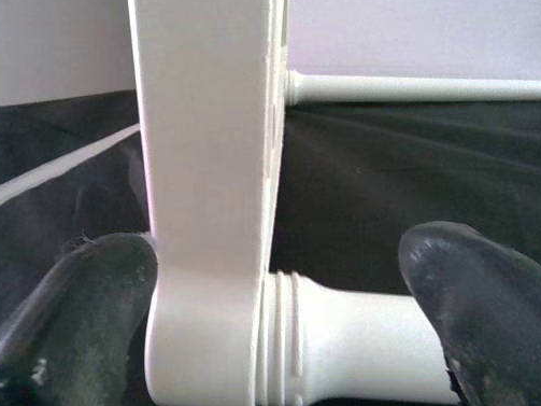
Please tell me the depth of the surface at (74, 345) as seen from the camera. No need to be exact. Say it as you would aloud.
Answer: Six centimetres.
Which is more close to camera, the surface at (379, 80) or the surface at (96, 293)?
Answer: The surface at (96, 293).
Taking depth into account, what's the distance between the surface at (458, 38) and the surface at (416, 261)? No need to be exact. Say it as you would aloud.
Answer: Fifty-nine centimetres.
What distance separates the surface at (81, 303) from the camera? No need to be exact. Say it as you would aloud.
Answer: Seven centimetres.
distance from camera to the surface at (458, 38)? No need to be exact. Say it as you would aloud.
Answer: Fifty-nine centimetres.
